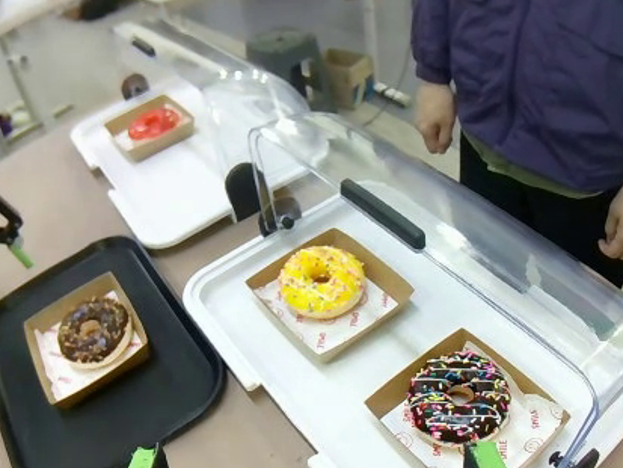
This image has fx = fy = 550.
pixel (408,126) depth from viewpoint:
2221 mm
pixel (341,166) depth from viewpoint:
540 mm
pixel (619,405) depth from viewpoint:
427 mm
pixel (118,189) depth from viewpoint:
805 mm
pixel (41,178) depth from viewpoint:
897 mm
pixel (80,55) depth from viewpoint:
2925 mm
